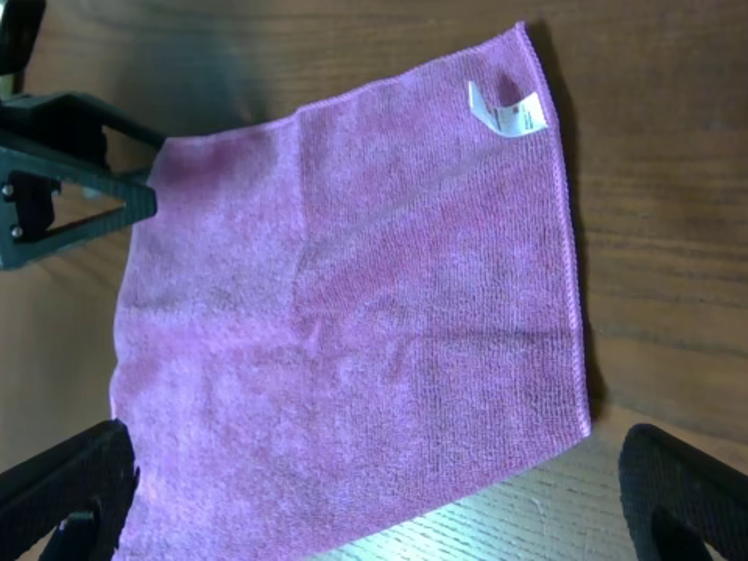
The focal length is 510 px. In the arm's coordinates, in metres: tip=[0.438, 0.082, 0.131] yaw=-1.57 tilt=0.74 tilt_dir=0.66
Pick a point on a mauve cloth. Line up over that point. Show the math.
Mauve cloth: pixel (349, 376)
Spot straight below the gripper: (525, 401)
Error right in the image ~ -0.087 m
Error up in the image ~ 0.007 m
Image right, in the arm's axes = (cos(yaw), sin(yaw)) = (cos(-1.57), sin(-1.57)) = (0.001, -1.000)
Image up, in the arm's axes = (-sin(yaw), cos(yaw)) = (1.000, 0.001)
Move = error right * image right + error up * image up = -0.087 * (0.001, -1.000) + 0.007 * (1.000, 0.001) = (0.007, 0.087) m
Target = tip + move = (0.438, 0.082) + (0.007, 0.087) = (0.445, 0.169) m
Distance to move = sqrt(0.007**2 + 0.087**2) = 0.087 m
Lined up already (within 0.02 m)? 0.087 >= 0.02, so no
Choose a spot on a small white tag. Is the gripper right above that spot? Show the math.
Small white tag: pixel (511, 122)
Spot straight below the gripper: (525, 401)
Error right in the image ~ -0.003 m
Error up in the image ~ 0.121 m
Image right, in the arm's axes = (cos(yaw), sin(yaw)) = (cos(-1.57), sin(-1.57)) = (0.001, -1.000)
Image up, in the arm's axes = (-sin(yaw), cos(yaw)) = (1.000, 0.001)
Move = error right * image right + error up * image up = -0.003 * (0.001, -1.000) + 0.121 * (1.000, 0.001) = (0.121, 0.003) m
Target = tip + move = (0.438, 0.082) + (0.121, 0.003) = (0.559, 0.085) m
Distance to move = sqrt(0.121**2 + 0.003**2) = 0.121 m
Lined up (within 0.02 m)? 0.121 >= 0.02, so no
